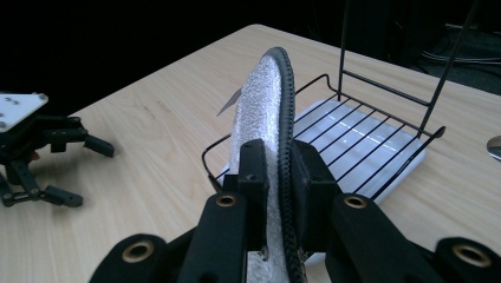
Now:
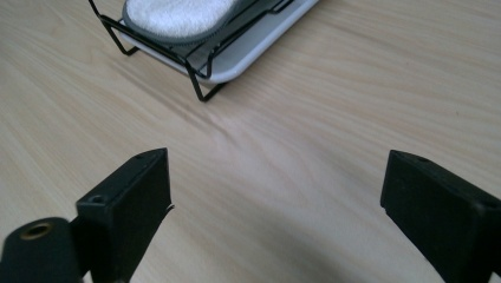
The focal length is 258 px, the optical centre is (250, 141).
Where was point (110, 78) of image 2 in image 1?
hidden
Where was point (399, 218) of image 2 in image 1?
on the gripper
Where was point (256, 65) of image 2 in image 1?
hidden
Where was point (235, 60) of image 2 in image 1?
hidden
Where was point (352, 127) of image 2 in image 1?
out of view
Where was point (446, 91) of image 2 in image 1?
out of view
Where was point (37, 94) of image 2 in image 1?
[148, 222]
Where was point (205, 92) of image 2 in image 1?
hidden
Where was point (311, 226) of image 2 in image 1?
out of view
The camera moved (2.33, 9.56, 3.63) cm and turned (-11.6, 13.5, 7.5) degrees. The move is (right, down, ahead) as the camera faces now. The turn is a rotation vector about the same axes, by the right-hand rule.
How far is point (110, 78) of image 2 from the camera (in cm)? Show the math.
Same point in image 1: hidden, so can't triangulate
Depth by eye: about 23.4 cm
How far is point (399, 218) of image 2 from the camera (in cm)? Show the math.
Same point in image 1: it moves with the camera, so can't triangulate
Depth by eye: about 8.9 cm
